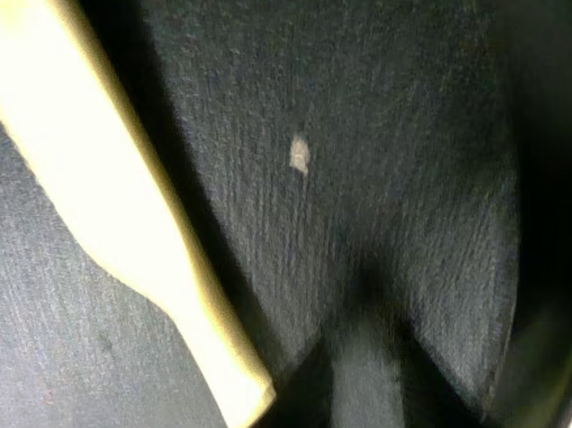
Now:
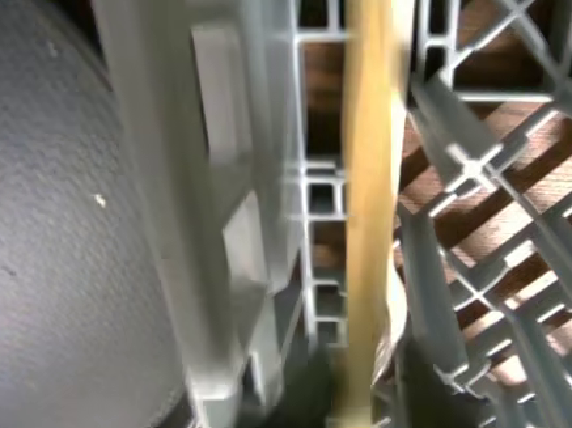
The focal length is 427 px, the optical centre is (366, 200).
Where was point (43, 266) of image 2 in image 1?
[196, 367]
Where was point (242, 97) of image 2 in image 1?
moved
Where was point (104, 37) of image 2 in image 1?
moved
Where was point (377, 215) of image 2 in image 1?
moved
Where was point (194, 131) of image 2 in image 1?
moved
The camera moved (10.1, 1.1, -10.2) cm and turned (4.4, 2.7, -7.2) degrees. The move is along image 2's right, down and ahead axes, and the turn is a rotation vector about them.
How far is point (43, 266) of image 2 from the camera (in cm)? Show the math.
In image 1: (196, 367)
Lens distortion: small
Without the rotation = (196, 367) rotated by (-4.4, -2.7, 7.2) degrees = (143, 385)
Parallax in y = 385 − 266 = 119 px
Pixels from centre = 385 − 200 = 185 px
Depth = (focal length × move down − pixels from centre × move ahead) ÷ parallax = (427 × 1.1 − 185 × (-10.2)) ÷ 119 = (469.7 − (-1887)) ÷ 119 = 2356.7 ÷ 119 = 19.8 cm
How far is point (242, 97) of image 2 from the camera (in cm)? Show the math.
In image 1: it moved, so can't triangulate
Depth ≈ 9.5 cm
